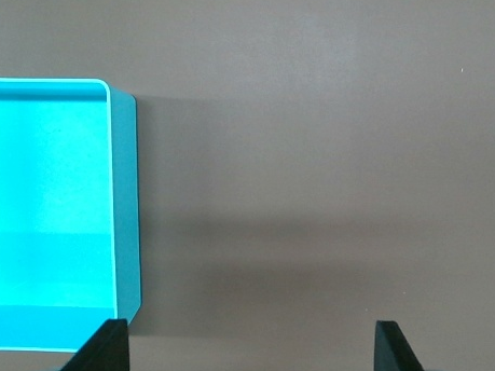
Only counting the approach direction, the cyan bin located at (x=124, y=201) is forward of the fingertip plane by 35.0 centimeters.
Aligning the TCP with the cyan bin located at (x=124, y=201) requires a shift to the left.
